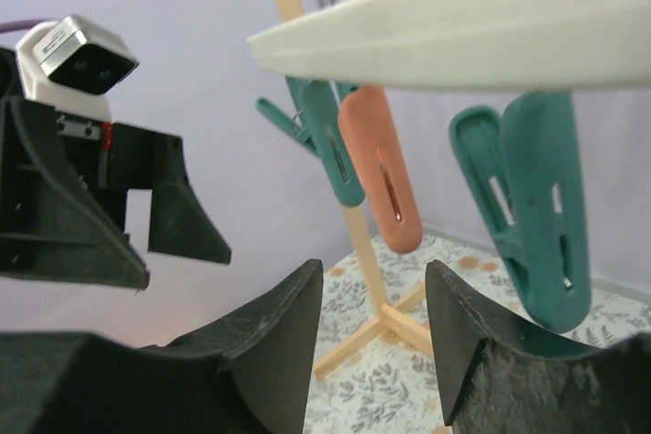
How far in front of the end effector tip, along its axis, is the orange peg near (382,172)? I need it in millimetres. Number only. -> 30
